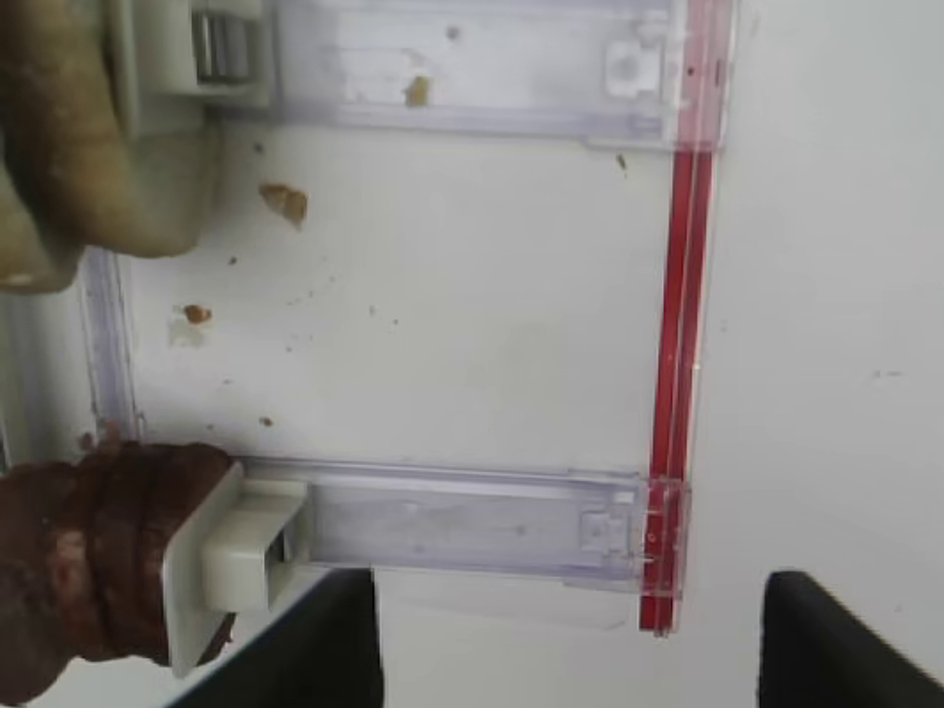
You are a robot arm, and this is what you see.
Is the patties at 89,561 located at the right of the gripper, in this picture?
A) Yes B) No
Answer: B) No
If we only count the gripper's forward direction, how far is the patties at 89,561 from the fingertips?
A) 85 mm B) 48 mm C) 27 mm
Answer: A) 85 mm
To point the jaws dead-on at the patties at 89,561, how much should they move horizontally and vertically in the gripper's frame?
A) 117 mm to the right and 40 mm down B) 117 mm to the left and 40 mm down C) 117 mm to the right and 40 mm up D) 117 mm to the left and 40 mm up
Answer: B) 117 mm to the left and 40 mm down
